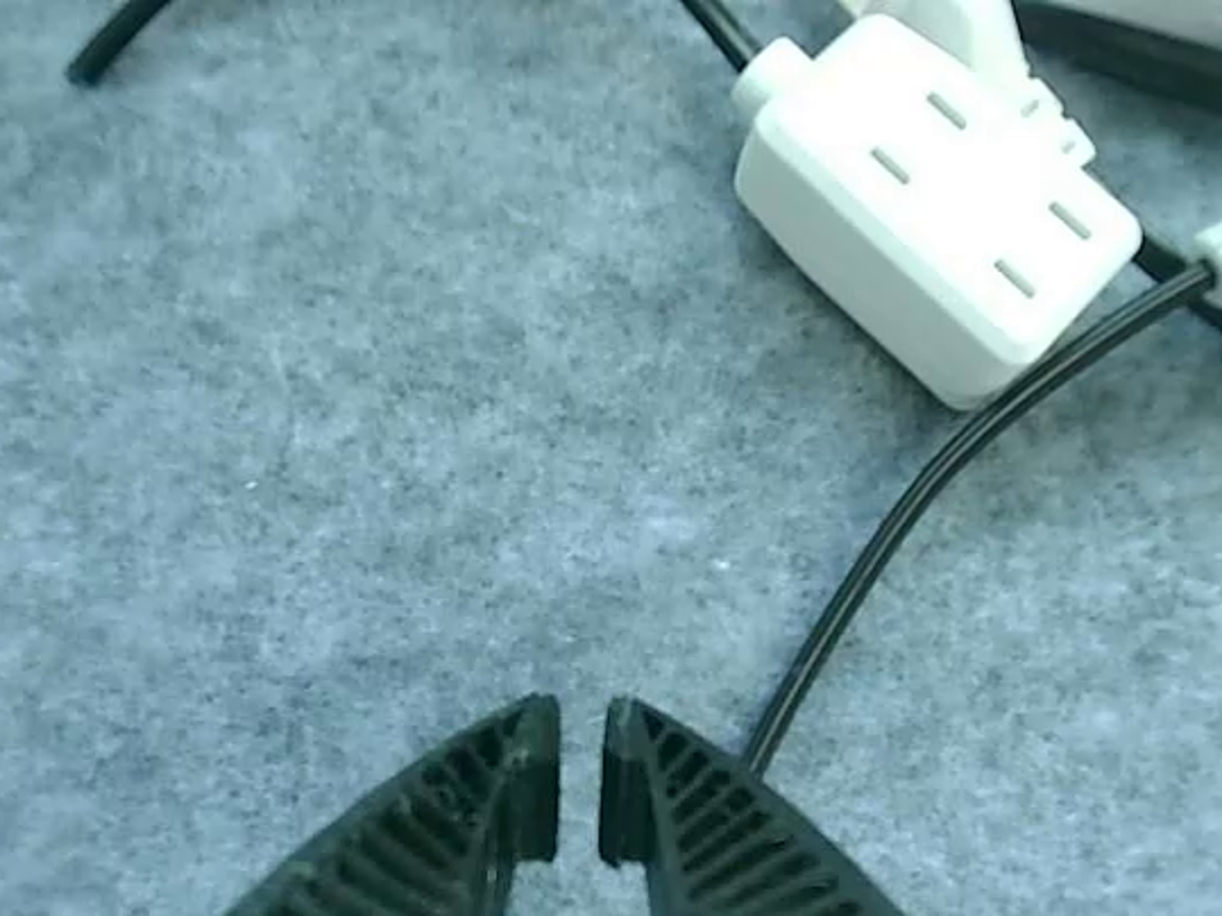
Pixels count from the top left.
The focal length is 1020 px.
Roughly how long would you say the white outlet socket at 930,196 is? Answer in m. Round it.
0.06 m
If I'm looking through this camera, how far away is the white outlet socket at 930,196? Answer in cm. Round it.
13 cm
